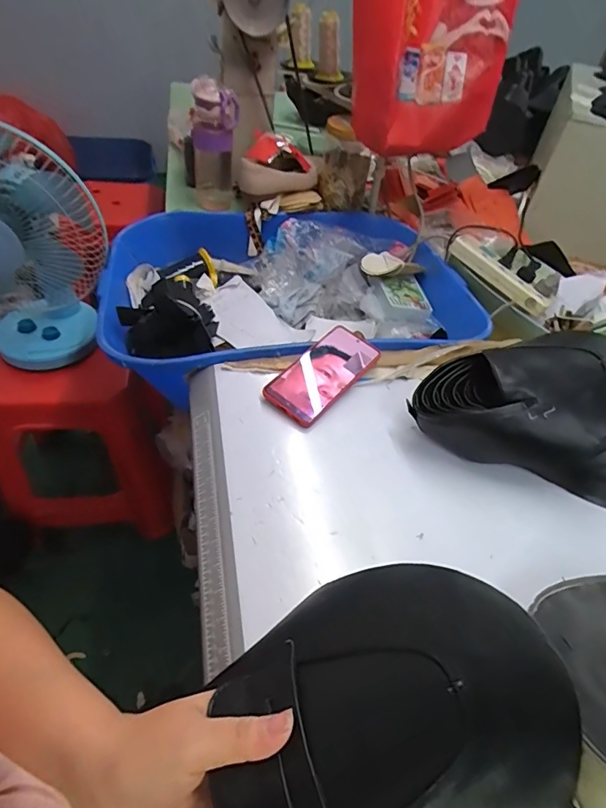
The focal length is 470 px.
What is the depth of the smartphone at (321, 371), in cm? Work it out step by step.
Opposite edges: (280, 411), (359, 337)
Physical size across the view ≈ 14.5 cm
Size in the image = √((359 − 280)² + (411 − 337)²) = 108 px
Distance from the camera = focal length × physical size ÷ size in the image = 470 × 14.5 ÷ 108 = 63.1 cm
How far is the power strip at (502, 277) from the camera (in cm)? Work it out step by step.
Opposite edges: (456, 236), (552, 302)
Physical size across the view ≈ 21.8 cm
Size in the image = √((552 − 456)² + (302 − 236)²) = 116 px
Distance from the camera = focal length × physical size ÷ size in the image = 470 × 21.8 ÷ 116 = 88.3 cm
